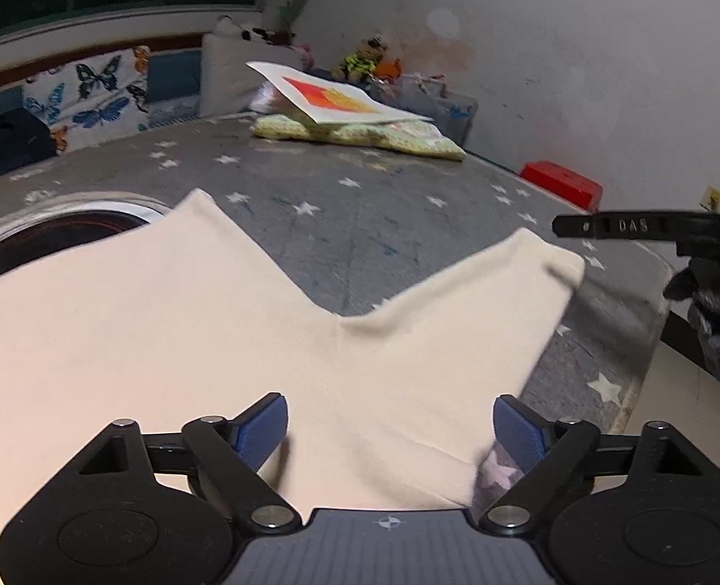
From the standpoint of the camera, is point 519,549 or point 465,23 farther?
point 465,23

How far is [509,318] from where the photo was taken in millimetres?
262

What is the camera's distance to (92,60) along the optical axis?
124.7 cm

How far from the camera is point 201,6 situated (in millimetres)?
2065

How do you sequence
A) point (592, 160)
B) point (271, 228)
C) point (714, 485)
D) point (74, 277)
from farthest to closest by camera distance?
point (592, 160) → point (271, 228) → point (74, 277) → point (714, 485)

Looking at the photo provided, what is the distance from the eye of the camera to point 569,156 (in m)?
1.440

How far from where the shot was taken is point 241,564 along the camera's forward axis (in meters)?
0.048

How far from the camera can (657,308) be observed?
31.8 centimetres

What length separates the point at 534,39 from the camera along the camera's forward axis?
1.339 metres

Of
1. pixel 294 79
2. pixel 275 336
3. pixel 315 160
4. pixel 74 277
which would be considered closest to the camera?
pixel 275 336

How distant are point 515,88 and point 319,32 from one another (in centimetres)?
133.1

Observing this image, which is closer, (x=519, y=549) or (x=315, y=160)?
(x=519, y=549)

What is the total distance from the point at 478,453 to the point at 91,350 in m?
0.217

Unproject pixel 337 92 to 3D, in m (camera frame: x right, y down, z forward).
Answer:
(-0.047, -0.371, 0.687)

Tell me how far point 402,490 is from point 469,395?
0.241 feet

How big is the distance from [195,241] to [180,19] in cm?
261.7

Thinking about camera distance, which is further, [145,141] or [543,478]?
[145,141]

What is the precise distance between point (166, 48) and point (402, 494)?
2.494 m

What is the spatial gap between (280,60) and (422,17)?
2.615ft

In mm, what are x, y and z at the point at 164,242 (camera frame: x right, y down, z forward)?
(-153, -39, 288)

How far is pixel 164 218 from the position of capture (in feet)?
1.032

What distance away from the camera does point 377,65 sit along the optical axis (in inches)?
75.23

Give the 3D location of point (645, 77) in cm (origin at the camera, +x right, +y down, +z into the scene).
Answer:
(106.0, -83.4, 108.2)
